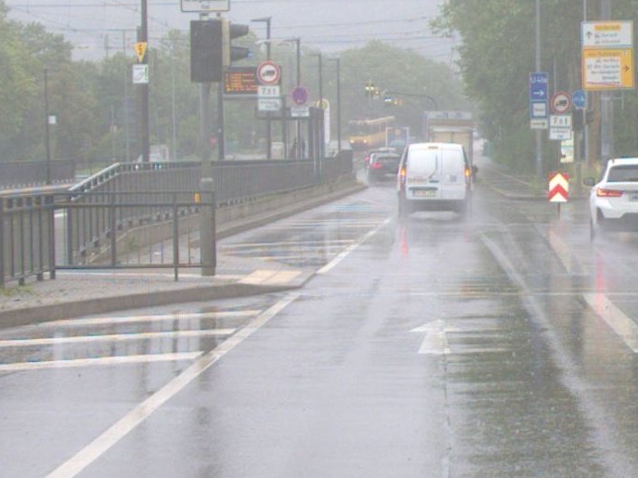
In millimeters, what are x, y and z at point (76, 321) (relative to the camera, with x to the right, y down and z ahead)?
(-2167, 735, 28784)

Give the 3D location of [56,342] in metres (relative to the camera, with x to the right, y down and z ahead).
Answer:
(-2.10, 0.82, 25.69)

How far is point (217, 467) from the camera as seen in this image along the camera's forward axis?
126 ft

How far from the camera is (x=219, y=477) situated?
38.3m

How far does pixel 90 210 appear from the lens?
36.3 m

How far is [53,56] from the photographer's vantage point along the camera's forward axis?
3801 cm

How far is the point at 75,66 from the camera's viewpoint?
1498 inches

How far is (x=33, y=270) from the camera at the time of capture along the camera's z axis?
3248 centimetres

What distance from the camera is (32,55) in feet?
124

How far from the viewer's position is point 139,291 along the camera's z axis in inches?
1276

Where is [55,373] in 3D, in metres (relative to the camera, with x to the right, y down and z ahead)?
(-1.81, 0.92, 22.14)

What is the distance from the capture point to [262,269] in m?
40.0
